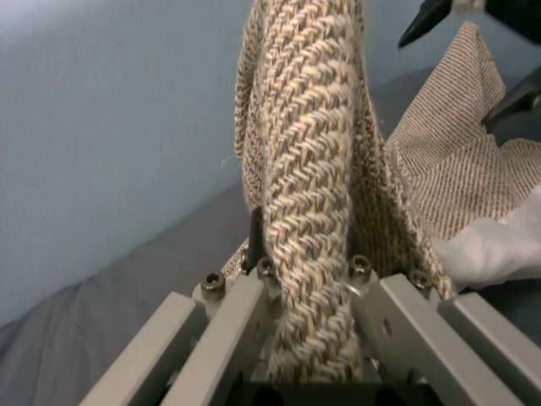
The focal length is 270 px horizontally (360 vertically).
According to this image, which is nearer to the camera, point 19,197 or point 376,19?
point 19,197

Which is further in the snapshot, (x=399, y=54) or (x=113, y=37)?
(x=399, y=54)

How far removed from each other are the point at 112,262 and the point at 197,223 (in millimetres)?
189

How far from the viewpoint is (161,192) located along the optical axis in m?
0.59

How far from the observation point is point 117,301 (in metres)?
0.48

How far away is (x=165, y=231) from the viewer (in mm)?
616

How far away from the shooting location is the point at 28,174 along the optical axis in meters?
0.47

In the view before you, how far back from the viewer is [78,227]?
0.54 m

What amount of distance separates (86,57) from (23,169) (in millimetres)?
182

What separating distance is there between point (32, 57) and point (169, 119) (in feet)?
0.71

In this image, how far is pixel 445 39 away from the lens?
2.385 ft

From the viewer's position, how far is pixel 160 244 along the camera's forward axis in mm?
580

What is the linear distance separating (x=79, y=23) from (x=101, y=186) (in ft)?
0.71

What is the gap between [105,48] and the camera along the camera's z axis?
464mm

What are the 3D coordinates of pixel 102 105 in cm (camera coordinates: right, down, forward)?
(-29.7, -13.3, 48.9)

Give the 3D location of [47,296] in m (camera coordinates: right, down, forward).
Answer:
(-0.437, 0.137, 0.538)

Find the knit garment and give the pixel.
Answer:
(308, 169)
